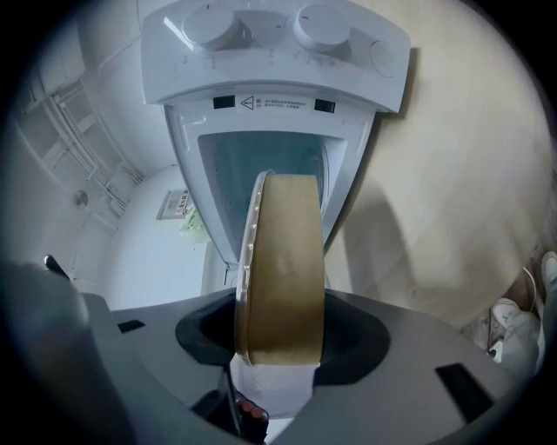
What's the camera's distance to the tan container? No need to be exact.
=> 8 centimetres
